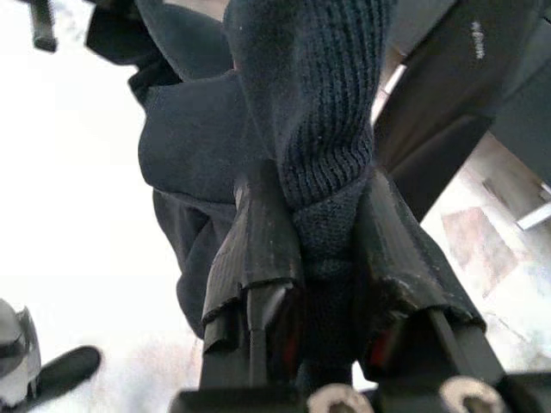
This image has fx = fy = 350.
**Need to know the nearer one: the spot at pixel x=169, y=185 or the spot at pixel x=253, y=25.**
the spot at pixel x=253, y=25

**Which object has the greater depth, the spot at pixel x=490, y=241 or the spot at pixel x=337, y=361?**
the spot at pixel x=490, y=241

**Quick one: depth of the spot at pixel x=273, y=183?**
70 mm

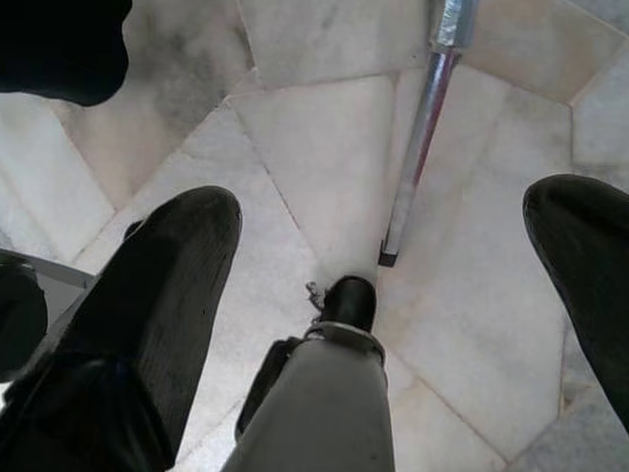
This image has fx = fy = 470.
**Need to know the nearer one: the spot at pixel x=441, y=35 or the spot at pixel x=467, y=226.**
the spot at pixel x=441, y=35

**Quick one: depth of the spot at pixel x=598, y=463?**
611 mm

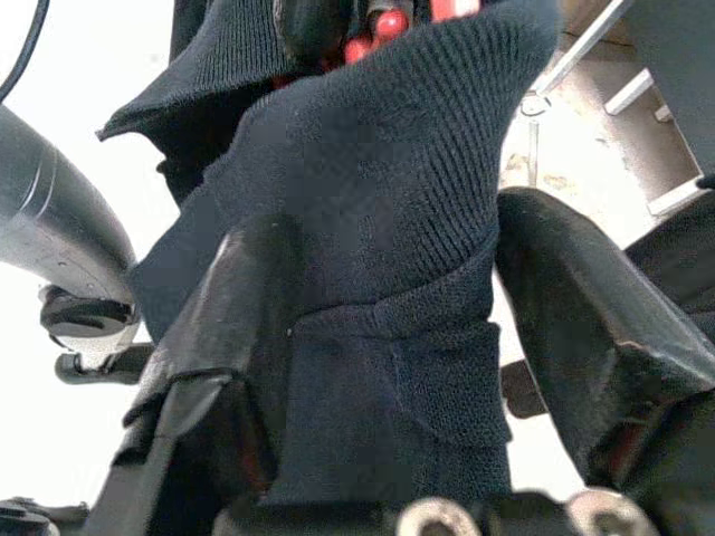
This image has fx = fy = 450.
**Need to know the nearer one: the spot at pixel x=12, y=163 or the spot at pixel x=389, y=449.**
the spot at pixel x=389, y=449

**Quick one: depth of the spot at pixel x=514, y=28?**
69 mm

